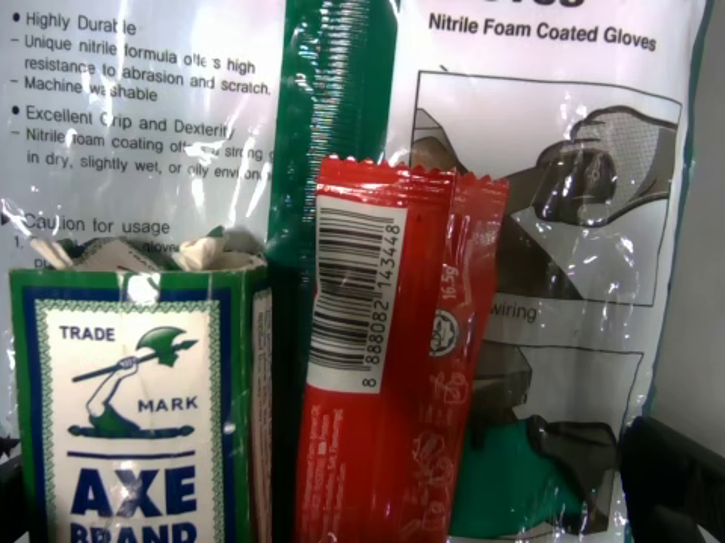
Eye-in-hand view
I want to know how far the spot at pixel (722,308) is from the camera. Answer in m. 0.119
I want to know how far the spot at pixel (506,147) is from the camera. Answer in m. 0.093
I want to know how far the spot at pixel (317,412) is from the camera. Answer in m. 0.083
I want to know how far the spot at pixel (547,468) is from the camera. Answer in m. 0.095
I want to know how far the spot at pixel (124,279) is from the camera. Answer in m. 0.067
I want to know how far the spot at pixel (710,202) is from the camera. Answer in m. 0.117
